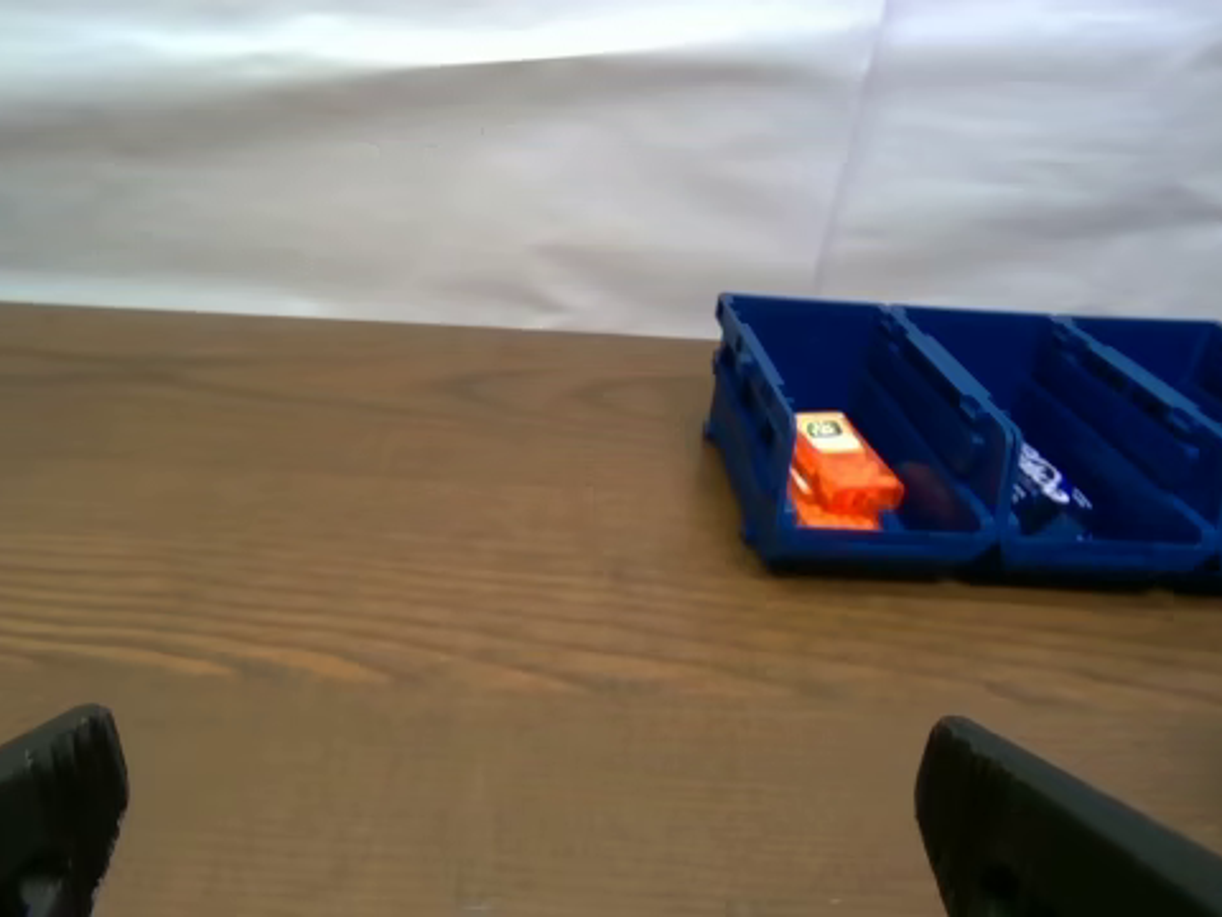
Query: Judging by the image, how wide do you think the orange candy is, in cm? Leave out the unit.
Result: 4.6
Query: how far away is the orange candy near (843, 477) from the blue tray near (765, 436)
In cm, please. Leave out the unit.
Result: 4.0
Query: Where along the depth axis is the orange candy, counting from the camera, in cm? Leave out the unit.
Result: 38.5
